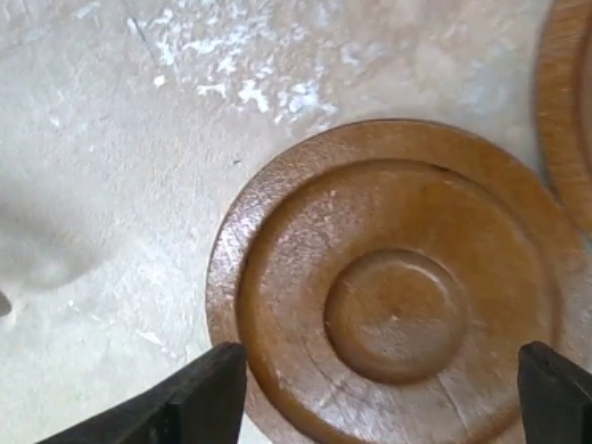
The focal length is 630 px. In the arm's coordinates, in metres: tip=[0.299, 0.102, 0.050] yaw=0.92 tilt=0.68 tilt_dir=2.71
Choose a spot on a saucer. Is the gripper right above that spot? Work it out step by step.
Saucer: at (400, 306)
Where the gripper would land: (401, 320)
Gap right in the picture ≈ 0.001 m
Gap up in the picture ≈ 0.004 m
Picture right, in the arm's axes = (cos(yaw), sin(yaw)) = (cos(0.92), sin(0.92)) = (0.606, 0.796)
Picture up, in the arm's axes = (-sin(yaw), cos(yaw)) = (-0.796, 0.606)
Move = gap right * picture right + gap up * picture up = 0.001 * (0.606, 0.796) + 0.004 * (-0.796, 0.606) = (-0.003, 0.003) m
Target = tip + move = (0.299, 0.102) + (-0.003, 0.003) = (0.296, 0.105) m
Length of the move = sqrt((-0.003)^2 + 0.003^2) = 0.004 m
Lined up (within 0.02 m)? 0.004 < 0.02, so yes
